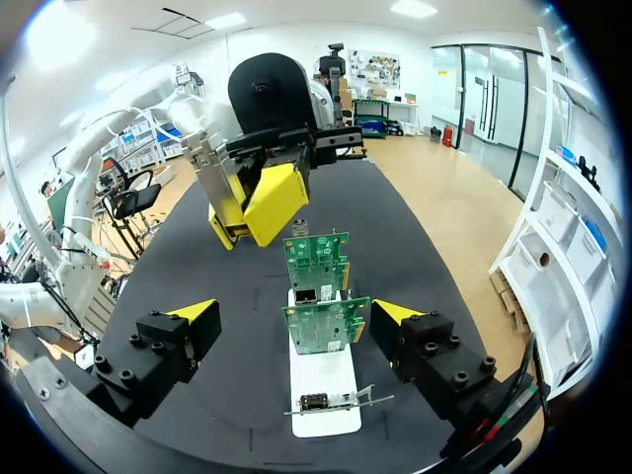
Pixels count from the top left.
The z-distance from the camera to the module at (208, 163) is 7.2 centimetres.
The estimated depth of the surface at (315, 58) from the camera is 271.7 centimetres.
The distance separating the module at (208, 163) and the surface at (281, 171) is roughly 3.9 centimetres.
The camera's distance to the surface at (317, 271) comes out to 23.1 centimetres.
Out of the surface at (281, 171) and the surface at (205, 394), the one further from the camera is the surface at (205, 394).
